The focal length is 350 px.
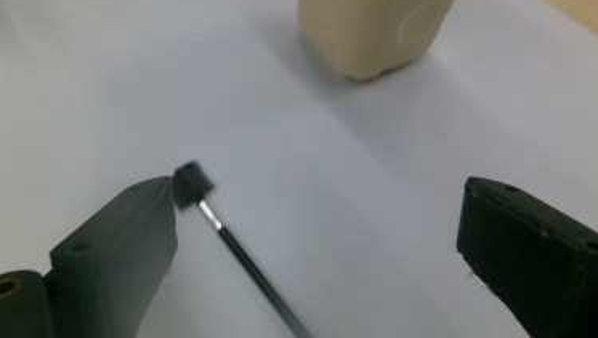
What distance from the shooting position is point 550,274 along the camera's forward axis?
70 mm

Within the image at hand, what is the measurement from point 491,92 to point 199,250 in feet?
0.742

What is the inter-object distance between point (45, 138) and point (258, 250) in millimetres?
163

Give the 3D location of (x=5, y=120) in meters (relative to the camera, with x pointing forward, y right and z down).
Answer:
(0.230, -0.202, -0.033)

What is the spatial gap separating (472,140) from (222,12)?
0.707 ft

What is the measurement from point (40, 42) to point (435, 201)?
312 mm

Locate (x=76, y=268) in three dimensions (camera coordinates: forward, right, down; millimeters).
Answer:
(59, -39, 17)

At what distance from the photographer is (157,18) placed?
0.916ft

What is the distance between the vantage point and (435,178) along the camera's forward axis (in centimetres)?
22.1

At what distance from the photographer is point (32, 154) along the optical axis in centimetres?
21.9

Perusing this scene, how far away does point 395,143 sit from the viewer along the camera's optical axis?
0.231m

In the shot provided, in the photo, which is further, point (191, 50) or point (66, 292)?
point (191, 50)

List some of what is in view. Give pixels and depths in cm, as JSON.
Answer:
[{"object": "brush", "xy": [252, 268], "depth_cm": 19.1}]

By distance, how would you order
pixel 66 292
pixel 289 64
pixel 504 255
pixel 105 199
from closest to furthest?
1. pixel 66 292
2. pixel 504 255
3. pixel 105 199
4. pixel 289 64

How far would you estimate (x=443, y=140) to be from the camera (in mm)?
234

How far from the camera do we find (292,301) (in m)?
0.184

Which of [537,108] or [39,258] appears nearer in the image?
[39,258]

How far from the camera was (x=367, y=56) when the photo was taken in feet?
0.742
